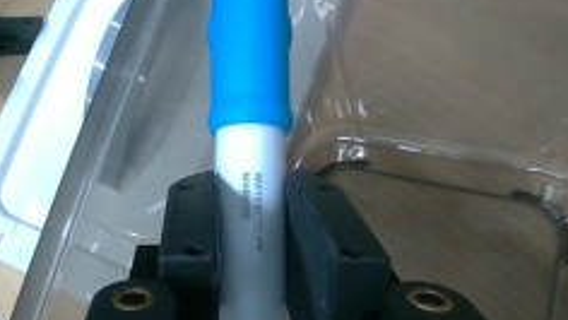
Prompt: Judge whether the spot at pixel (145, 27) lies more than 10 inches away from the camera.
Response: No.

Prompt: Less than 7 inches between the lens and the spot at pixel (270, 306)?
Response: Yes.

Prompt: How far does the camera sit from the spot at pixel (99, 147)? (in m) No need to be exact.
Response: Somewhere near 0.13 metres.

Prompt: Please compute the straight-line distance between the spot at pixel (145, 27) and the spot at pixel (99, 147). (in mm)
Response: Roughly 35 millimetres in a straight line.

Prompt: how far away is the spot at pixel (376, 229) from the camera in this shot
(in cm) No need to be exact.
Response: The camera is 23 centimetres from the spot at pixel (376, 229).

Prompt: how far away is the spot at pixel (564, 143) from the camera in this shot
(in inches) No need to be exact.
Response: 9 inches, roughly.

